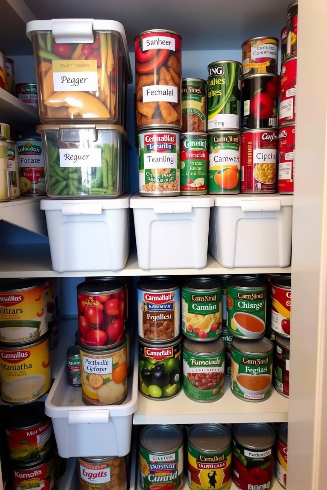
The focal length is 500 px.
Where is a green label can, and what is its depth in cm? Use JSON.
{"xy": [224, 95], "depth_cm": 87.1}
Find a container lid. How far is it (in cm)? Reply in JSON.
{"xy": [80, 32], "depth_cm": 77.4}
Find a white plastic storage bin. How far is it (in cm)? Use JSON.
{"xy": [91, 418], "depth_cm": 82.7}
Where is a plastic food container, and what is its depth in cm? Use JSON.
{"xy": [79, 68], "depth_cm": 79.1}
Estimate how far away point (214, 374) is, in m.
0.892
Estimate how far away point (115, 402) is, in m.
0.855
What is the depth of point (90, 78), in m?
0.792
